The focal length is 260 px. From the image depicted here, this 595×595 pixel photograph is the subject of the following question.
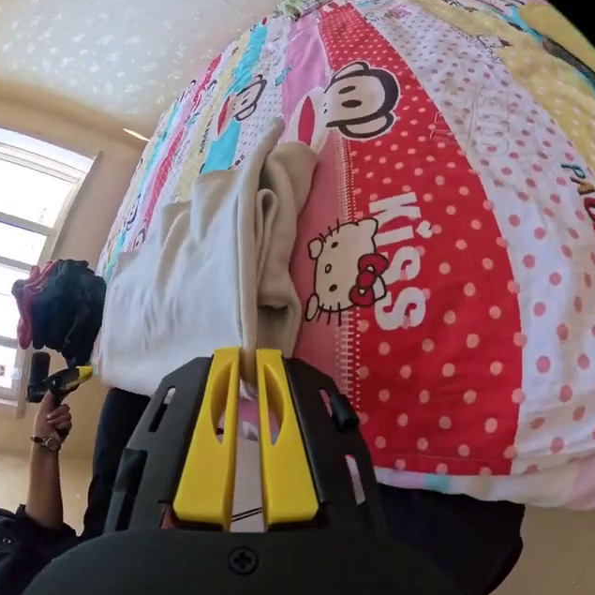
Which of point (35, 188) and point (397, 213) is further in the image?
point (35, 188)

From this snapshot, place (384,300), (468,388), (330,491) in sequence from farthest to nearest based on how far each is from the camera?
(384,300) > (468,388) > (330,491)

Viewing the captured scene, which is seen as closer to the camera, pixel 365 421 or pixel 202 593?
pixel 202 593

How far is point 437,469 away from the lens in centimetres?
12.8

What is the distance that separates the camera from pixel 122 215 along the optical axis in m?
1.053

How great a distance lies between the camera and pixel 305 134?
31.9cm

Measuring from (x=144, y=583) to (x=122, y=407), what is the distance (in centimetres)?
59.2

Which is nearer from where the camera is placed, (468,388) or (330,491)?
(330,491)

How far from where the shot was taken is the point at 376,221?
20.1 cm

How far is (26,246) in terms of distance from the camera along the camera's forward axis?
1140 millimetres

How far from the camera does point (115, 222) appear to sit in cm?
109.6

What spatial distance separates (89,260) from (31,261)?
46.0 centimetres

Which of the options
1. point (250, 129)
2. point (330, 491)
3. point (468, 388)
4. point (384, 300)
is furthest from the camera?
point (250, 129)

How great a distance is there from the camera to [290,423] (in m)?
0.077

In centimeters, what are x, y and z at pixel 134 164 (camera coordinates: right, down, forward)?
(-111.9, -105.4, 160.5)

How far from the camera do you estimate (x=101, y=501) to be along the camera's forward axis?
301mm

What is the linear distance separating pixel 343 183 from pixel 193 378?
221mm

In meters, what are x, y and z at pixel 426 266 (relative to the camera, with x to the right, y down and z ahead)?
(0.084, -0.023, 0.164)

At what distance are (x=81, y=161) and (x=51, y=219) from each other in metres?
0.475

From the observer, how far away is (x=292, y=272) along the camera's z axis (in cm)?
23.7

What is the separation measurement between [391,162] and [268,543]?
26.3 cm

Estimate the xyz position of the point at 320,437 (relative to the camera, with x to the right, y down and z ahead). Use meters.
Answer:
(0.009, 0.042, 0.073)

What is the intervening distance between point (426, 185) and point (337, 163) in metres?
0.103
